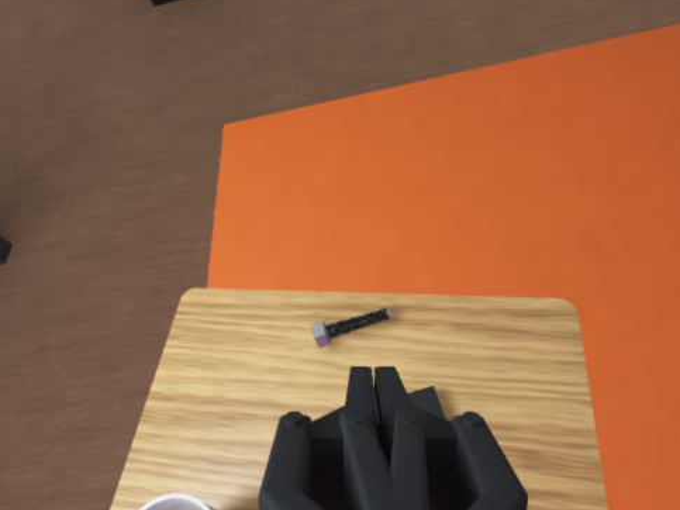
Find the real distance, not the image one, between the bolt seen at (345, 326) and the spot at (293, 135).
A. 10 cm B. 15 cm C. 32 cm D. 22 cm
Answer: C.
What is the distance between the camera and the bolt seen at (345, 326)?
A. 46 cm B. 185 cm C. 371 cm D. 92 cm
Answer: A.
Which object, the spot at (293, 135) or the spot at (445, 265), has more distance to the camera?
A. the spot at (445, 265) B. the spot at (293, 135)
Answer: B.
